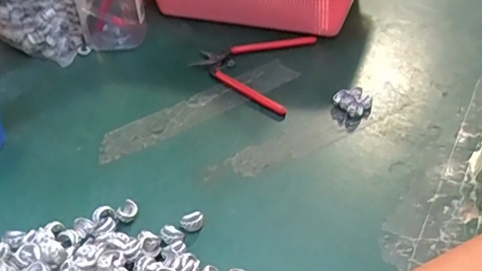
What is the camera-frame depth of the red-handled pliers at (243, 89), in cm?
54.7
